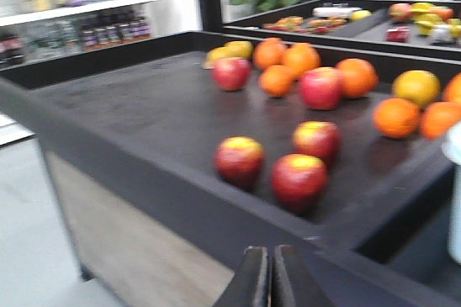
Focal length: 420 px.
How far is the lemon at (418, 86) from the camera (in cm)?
86.0
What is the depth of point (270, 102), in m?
1.02
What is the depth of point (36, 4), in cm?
272.5
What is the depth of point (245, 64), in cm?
110.4
